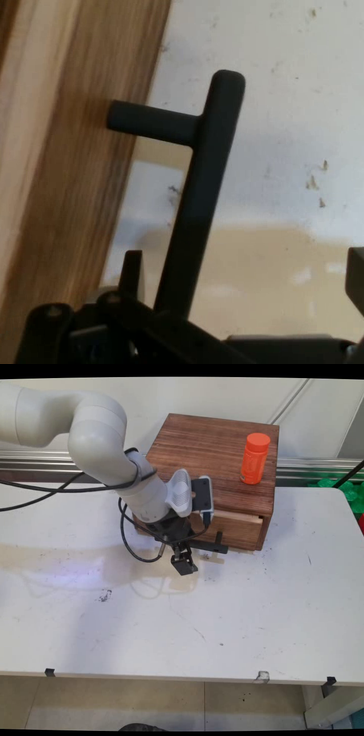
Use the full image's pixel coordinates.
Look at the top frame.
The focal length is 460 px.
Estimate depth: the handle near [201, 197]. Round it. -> 19cm.
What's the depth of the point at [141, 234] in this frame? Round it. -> 27cm.
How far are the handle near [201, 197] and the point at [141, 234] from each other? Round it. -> 9cm.
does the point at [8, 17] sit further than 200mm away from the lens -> No.
